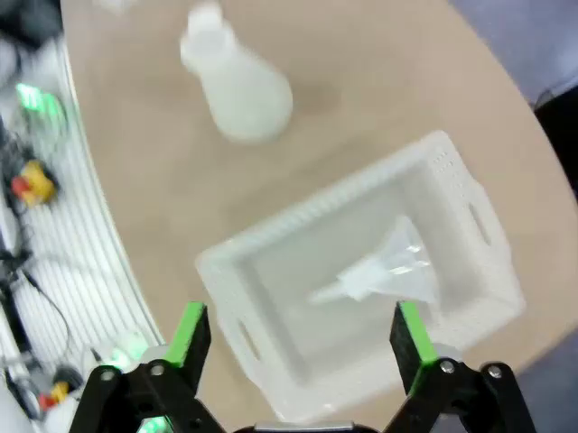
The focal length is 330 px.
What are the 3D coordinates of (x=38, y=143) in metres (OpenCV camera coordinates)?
(-0.642, -0.197, 0.635)

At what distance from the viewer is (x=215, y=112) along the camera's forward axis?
0.35 metres

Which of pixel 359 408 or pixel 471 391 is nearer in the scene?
pixel 471 391

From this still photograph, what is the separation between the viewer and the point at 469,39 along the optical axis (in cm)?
35.9

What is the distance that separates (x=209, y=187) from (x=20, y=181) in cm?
48.4

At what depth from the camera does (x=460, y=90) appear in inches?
14.27

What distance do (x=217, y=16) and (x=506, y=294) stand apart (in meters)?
0.53

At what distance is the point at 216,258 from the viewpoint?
33.6cm

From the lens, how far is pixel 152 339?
0.55 m

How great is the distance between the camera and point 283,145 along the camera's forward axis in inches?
15.53

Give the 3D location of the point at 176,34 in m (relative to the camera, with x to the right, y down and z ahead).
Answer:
(-0.178, -0.289, 0.427)

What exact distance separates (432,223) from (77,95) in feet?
1.94

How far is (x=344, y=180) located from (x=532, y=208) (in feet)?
0.84

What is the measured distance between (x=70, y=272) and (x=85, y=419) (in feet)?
2.22

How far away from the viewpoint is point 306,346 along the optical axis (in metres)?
0.38

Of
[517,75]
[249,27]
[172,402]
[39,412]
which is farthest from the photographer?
[517,75]

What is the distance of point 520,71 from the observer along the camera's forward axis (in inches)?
44.90

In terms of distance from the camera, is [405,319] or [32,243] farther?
[32,243]

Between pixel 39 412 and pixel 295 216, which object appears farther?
pixel 39 412

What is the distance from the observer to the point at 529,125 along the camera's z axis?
1.133ft

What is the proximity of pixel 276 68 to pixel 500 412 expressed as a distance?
0.43 meters

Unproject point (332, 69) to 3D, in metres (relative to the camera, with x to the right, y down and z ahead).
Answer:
(0.053, -0.197, 0.389)

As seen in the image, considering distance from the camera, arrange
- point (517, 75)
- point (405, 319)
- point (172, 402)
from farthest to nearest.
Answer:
point (517, 75)
point (405, 319)
point (172, 402)
